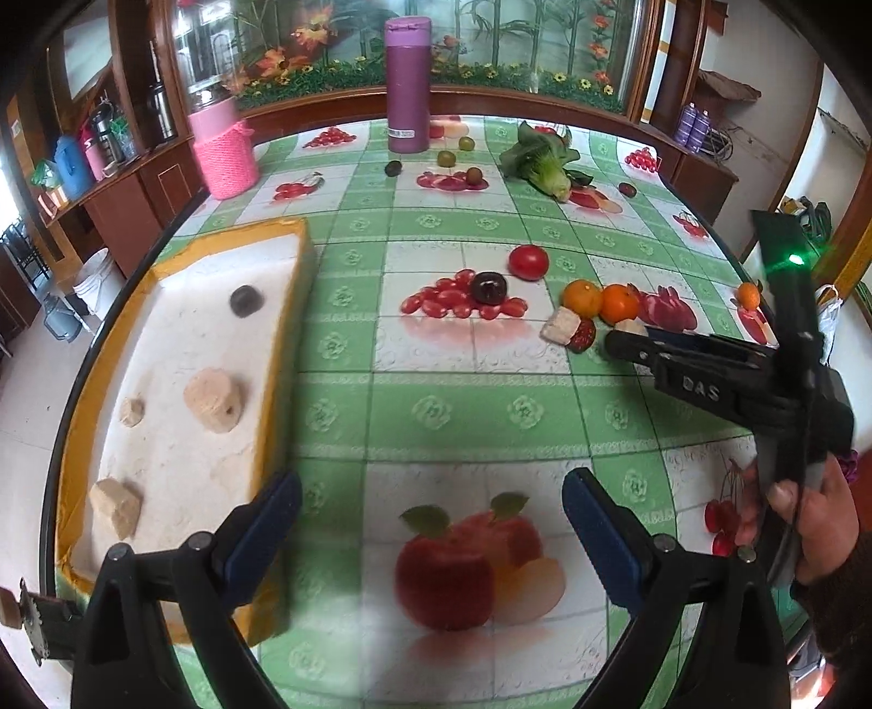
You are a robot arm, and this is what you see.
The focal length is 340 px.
**how far is the pink knitted holder at [225, 158] from the red tomato at [528, 262] in real life
Answer in a sentence.**
As the crow flies, the red tomato at [528, 262] to the pink knitted holder at [225, 158] is 39.8 centimetres.

**I'm curious how wide the dark round fruit at [489, 286] is. Answer in a sentence.**
The estimated width of the dark round fruit at [489, 286] is 2.7 centimetres.

**How long would a straight line from the dark round fruit at [489, 286] to the pale tan cylindrical block at [213, 397] be? Answer in a sentence.**
Going straight from the dark round fruit at [489, 286] to the pale tan cylindrical block at [213, 397] covers 19.8 centimetres.

